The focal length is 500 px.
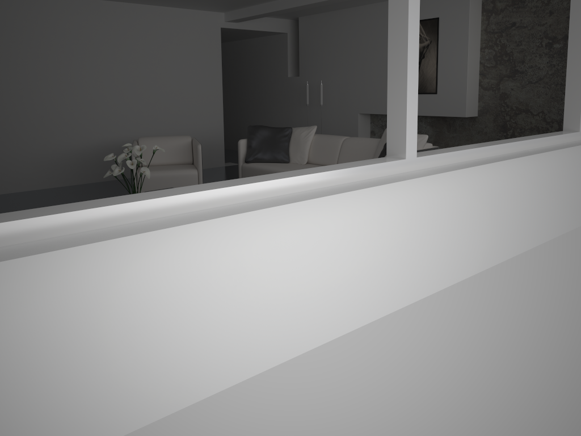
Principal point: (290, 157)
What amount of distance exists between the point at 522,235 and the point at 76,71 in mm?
5749

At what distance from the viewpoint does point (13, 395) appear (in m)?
1.57

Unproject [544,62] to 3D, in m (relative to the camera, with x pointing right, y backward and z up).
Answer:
(2.99, -5.88, 1.12)

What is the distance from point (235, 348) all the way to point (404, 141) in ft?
3.81

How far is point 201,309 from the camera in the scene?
199 cm

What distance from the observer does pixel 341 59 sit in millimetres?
8008

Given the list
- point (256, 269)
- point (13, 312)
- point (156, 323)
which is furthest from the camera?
point (256, 269)

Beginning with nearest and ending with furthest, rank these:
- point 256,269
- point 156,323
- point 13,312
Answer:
point 13,312
point 156,323
point 256,269

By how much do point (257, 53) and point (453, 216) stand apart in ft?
23.6

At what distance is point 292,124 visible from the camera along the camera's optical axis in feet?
29.8

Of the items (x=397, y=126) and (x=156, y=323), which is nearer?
(x=156, y=323)

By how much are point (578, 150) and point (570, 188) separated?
34cm

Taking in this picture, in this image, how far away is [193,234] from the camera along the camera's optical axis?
1934 millimetres

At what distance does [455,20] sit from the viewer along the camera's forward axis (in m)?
6.41

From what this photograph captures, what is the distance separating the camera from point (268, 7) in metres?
7.19

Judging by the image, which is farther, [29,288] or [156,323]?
[156,323]

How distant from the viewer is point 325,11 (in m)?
8.04

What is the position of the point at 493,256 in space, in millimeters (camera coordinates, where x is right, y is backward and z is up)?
(1427, -3504, -693)

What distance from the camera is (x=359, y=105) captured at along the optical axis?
780 centimetres

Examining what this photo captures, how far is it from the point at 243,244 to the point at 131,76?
5.72m

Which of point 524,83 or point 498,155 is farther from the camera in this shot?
point 524,83

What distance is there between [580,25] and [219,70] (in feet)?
18.7

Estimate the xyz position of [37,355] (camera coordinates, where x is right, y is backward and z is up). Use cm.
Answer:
(-81, -161, -63)
